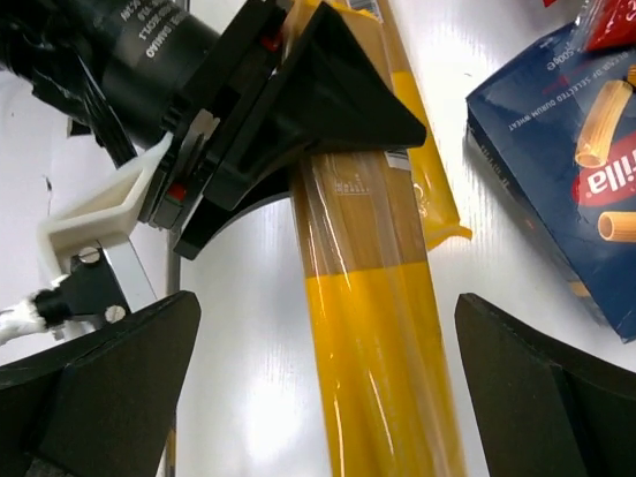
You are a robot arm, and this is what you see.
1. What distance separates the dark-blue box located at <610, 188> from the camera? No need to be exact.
28 cm.
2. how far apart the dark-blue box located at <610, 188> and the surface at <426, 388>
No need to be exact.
20 cm.
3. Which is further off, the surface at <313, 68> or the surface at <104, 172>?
The surface at <104, 172>.
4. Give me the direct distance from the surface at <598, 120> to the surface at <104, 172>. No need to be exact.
45 cm.
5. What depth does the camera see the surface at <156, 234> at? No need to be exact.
46 cm.
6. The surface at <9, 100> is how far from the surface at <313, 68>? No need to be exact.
48 cm.
